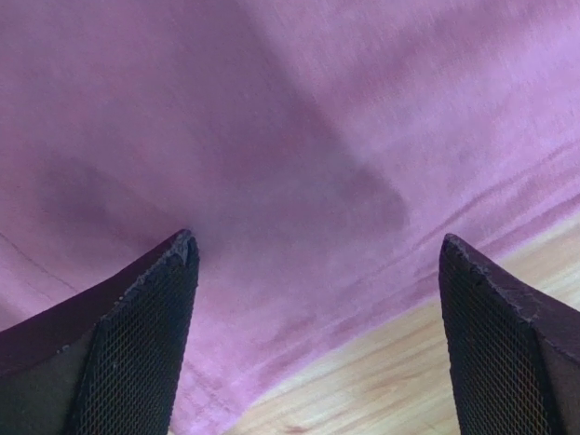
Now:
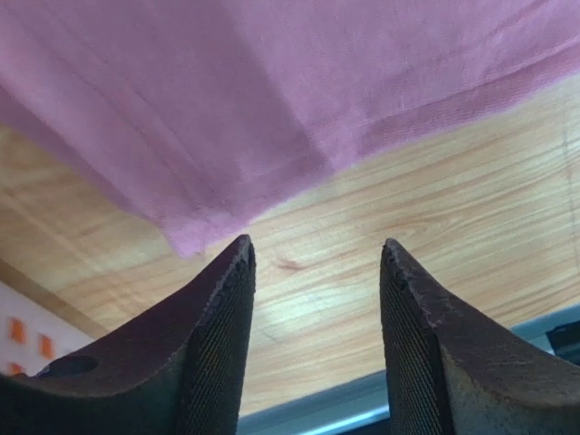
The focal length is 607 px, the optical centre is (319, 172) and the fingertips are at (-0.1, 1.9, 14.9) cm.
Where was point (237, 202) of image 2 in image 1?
[233, 398]
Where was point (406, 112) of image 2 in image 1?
[363, 311]
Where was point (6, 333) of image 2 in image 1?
out of view
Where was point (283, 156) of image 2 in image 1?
[267, 354]
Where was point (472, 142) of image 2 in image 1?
[430, 317]
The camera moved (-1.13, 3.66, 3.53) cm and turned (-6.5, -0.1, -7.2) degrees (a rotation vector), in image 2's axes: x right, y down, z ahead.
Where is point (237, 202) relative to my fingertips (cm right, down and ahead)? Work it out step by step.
Match in image 1: (233, 398)
Lens distortion: small
Corrected for the turn = (233, 398) rotated by (6.5, 0.1, 7.2) degrees = (214, 311)
Parallax in y = 311 - 202 = 109 px
Pixels from centre = 311 - 172 = 139 px
Depth = (focal length * move down - pixels from centre * move ahead) / parallax = (607 * 3.66 - 139 * 3.53) / 109 = (2221.62 - 490.67) / 109 = 1730.95 / 109 = 15.9 cm
Right of the camera = (x - centre x) * depth / focal length = (237 - 319) * 15.9 / 607 = -2.1 cm
Down from the camera = (y - centre y) * depth / focal length = (202 - 172) * 15.9 / 607 = 0.8 cm
Offset = (right, down, depth) - fingertips = (-2.1, 0.8, 15.9) - (-0.1, 1.9, 14.9) = (-2.0, -1.1, 1.0) cm
Would closing now pinch that exact spot? maybe
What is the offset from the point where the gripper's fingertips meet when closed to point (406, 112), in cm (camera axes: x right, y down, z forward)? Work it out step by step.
Match in image 1: (363, 311)
Lens distortion: small
Corrected for the turn = (363, 311) rotated by (6.5, 0.1, 7.2) degrees = (350, 245)
Parallax in y = 245 - 112 = 133 px
Pixels from centre = 245 - 172 = 73 px
Depth = (focal length * move down - pixels from centre * move ahead) / parallax = (607 * 3.66 - 73 * 3.53) / 133 = (2221.62 - 257.69) / 133 = 1963.93 / 133 = 14.8 cm
Right of the camera = (x - centre x) * depth / focal length = (406 - 319) * 14.8 / 607 = 2.1 cm
Down from the camera = (y - centre y) * depth / focal length = (112 - 172) * 14.8 / 607 = -1.5 cm
Offset = (right, down, depth) - fingertips = (2.1, -1.5, 14.8) - (-0.1, 1.9, 14.9) = (2.2, -3.4, -0.1) cm
Would closing now pinch that exact spot? no
